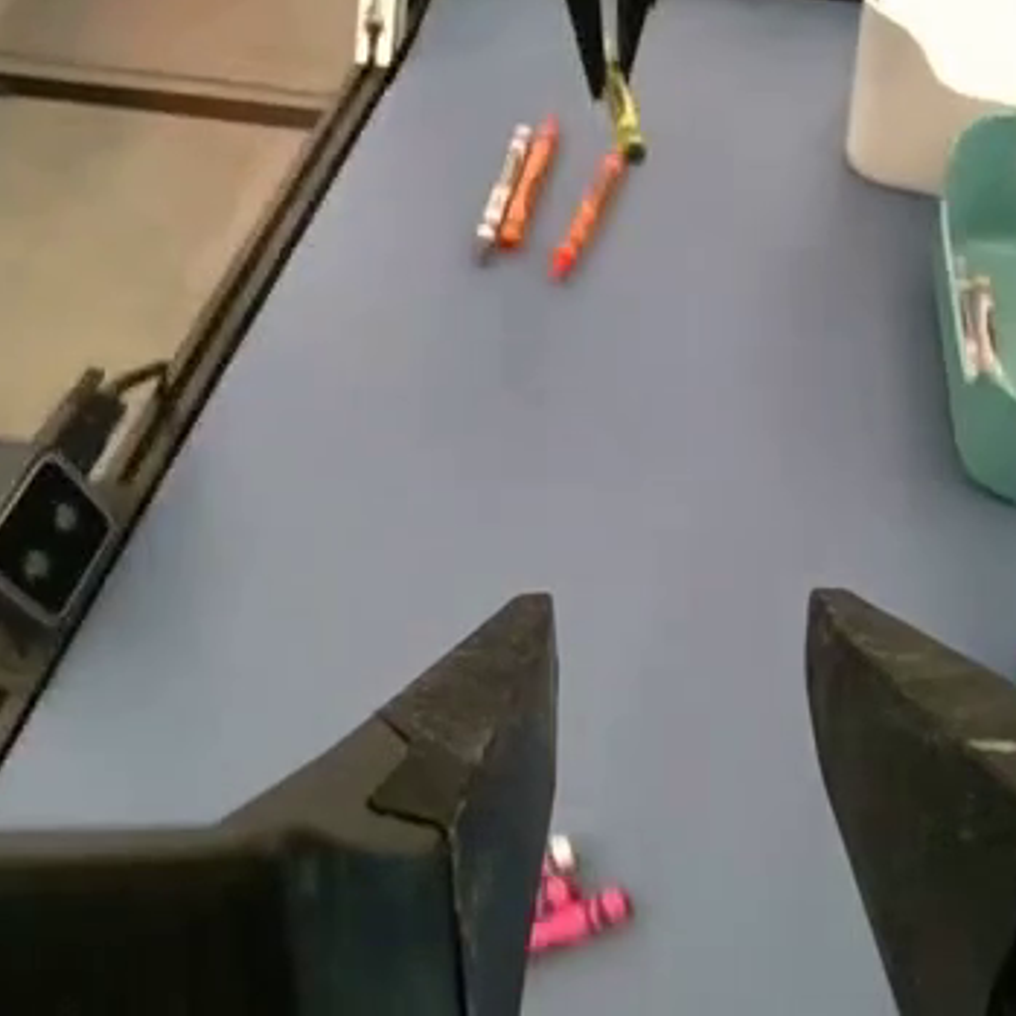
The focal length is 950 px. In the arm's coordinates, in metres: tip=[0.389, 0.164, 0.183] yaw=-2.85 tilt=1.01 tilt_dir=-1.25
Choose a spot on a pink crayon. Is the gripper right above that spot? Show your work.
Pink crayon: pixel (589, 915)
Going straight down, the gripper lands at: (655, 967)
Offset right in the image ≈ -0.018 m
Offset up in the image ≈ 0.011 m
Image right, in the arm's axes = (cos(yaw), sin(yaw)) = (cos(-2.85), sin(-2.85)) = (-0.958, -0.287)
Image up, in the arm's axes = (-sin(yaw), cos(yaw)) = (0.287, -0.958)
Move = offset right × image right + offset up × image up = -0.018 × (-0.958, -0.287) + 0.011 × (0.287, -0.958) = (0.020, -0.005) m
New position = tip + move = (0.389, 0.164) + (0.020, -0.005) = (0.409, 0.159) m
Length of the move = √(0.020² + (-0.005)²) = 0.021 m
Lined up (within 0.02 m)? 0.021 ≥ 0.02, so no
